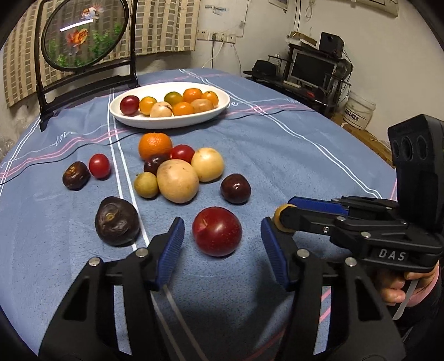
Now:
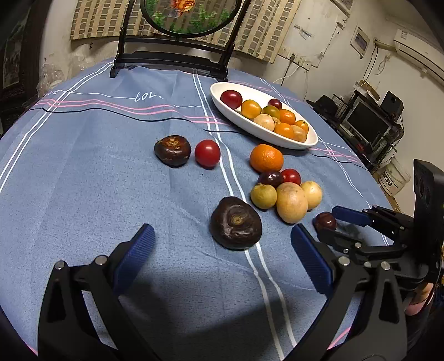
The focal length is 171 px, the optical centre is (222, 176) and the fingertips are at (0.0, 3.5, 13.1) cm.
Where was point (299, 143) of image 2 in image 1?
[200, 115]
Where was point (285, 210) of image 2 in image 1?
[165, 191]
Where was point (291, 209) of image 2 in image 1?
[169, 188]
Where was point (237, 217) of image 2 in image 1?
[110, 214]
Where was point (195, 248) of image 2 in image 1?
[88, 251]
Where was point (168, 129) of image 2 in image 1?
[76, 158]
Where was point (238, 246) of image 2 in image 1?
[118, 241]
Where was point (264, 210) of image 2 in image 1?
[151, 198]
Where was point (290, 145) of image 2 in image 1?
[193, 120]
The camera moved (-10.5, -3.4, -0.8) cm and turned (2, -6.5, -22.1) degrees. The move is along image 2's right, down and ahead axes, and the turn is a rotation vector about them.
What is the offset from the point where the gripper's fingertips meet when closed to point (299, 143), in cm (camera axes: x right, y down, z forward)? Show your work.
Match in image 1: (200, 115)
Lens distortion: too large to triangulate
Estimated depth ≈ 25.9 cm
Right of the camera ≈ 12.8 cm
Down from the camera ≈ -5.3 cm
Offset = (right, down, depth) - fingertips = (12.8, -5.3, 25.9) - (0.0, 3.5, 13.1) = (12.8, -8.8, 12.8) cm
If I closed now, would that point be between the fingertips? no
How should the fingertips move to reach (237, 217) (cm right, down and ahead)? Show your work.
Match in image 1: (110, 214)
Lens distortion: too large to triangulate
Estimated depth ≈ 14.2 cm
Right of the camera = (x - centre x) × depth / focal length = (237 - 222) × 14.2 / 171 = 1.2 cm
Down from the camera = (y - centre y) × depth / focal length = (217 - 176) × 14.2 / 171 = 3.4 cm
Offset = (right, down, depth) - fingertips = (1.2, 3.4, 14.2) - (0.0, 3.5, 13.1) = (1.2, -0.1, 1.1) cm
If I closed now, would that point be between the fingertips? maybe
